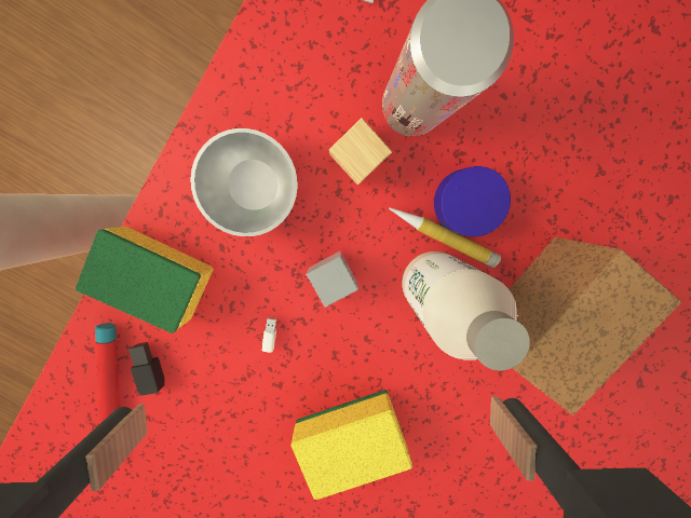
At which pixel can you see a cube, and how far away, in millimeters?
(332, 278), 304 millimeters

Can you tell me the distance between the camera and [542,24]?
304mm

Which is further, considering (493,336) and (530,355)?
(530,355)

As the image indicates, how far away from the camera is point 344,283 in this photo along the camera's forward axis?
0.999 feet

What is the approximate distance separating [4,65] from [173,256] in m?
1.027

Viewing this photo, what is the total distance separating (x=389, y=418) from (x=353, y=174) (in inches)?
8.38

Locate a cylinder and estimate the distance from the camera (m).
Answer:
(472, 201), 0.301 m

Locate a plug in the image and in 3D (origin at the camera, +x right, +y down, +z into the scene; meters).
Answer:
(269,335), at (-0.070, 0.070, 0.332)

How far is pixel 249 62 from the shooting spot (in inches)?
12.01

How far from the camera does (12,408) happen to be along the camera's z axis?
1049 mm

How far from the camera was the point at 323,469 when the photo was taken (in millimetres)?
328

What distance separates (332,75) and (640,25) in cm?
26.3

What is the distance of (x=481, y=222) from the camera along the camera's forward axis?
0.304m

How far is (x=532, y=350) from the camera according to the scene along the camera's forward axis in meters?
0.265

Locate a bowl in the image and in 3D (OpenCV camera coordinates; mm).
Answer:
(244, 182), at (-88, -67, 318)

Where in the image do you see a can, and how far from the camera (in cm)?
(447,62), 18.2 cm

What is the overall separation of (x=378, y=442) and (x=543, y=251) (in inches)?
9.02

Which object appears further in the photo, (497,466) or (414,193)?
(497,466)

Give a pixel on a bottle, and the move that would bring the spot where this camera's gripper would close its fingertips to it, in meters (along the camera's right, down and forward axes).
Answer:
[465, 311], offset (0.080, -0.018, 0.100)

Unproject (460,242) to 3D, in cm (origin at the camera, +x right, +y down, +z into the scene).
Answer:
(10.1, -1.5, 32.0)

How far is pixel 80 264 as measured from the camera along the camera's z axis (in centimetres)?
98.2

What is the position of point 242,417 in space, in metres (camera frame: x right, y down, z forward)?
(-0.102, 0.157, 0.359)

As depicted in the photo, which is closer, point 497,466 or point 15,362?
point 497,466
